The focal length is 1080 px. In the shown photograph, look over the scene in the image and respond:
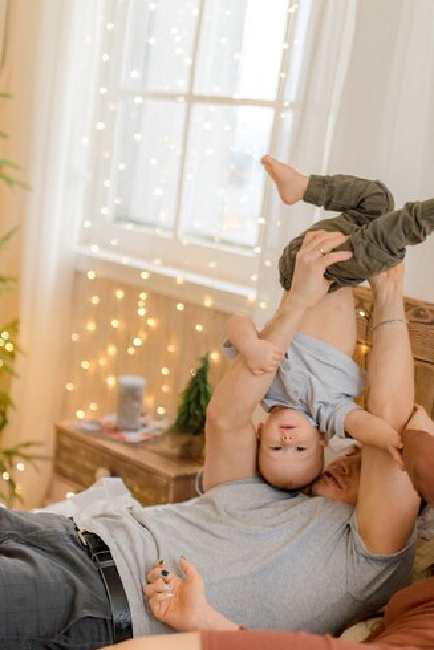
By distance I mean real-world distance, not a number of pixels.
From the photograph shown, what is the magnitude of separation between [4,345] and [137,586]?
1.79 meters

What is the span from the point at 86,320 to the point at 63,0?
3.47 feet

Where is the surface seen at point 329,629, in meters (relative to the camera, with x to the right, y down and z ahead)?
(0.20, 0.55, 1.93)

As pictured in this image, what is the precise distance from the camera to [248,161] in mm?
3243

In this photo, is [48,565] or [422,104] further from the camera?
[422,104]

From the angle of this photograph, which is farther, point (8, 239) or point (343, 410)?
point (8, 239)

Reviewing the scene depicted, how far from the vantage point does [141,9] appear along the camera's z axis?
3.54 m

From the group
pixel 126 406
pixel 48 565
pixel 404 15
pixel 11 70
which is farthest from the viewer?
pixel 11 70

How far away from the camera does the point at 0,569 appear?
1840 mm

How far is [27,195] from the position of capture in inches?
145

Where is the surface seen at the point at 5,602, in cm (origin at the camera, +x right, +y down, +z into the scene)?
(-35, 46, 180)

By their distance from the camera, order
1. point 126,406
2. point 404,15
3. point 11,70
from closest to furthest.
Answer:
point 404,15 < point 126,406 < point 11,70

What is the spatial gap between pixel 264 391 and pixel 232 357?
12 cm

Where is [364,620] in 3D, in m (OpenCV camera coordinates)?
(0.26, 0.53, 1.93)

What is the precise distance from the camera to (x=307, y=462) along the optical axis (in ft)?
6.87

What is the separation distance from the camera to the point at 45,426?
3666mm

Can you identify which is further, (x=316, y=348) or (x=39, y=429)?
(x=39, y=429)

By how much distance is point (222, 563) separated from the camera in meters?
1.94

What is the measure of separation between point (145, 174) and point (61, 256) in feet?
1.33

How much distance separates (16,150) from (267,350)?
204cm

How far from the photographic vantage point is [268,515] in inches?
79.8

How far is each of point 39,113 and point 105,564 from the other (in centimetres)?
209

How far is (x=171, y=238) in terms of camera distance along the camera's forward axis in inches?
138
